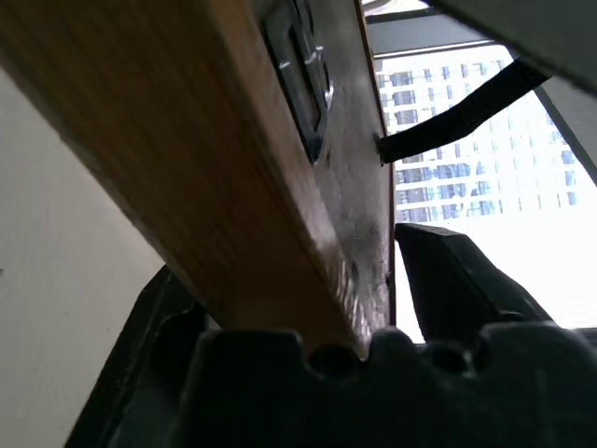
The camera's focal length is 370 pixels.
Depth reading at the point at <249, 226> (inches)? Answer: The camera is 2.5 inches from the point at <249, 226>.
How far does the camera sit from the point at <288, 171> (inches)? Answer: Roughly 2.4 inches from the viewpoint.
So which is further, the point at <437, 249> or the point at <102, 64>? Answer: The more distant is the point at <437, 249>.
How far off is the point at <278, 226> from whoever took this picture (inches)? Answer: About 2.5 inches from the camera.
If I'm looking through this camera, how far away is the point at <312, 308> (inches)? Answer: Somewhere near 2.7 inches.
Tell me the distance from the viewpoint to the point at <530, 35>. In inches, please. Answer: 2.4 inches or so.
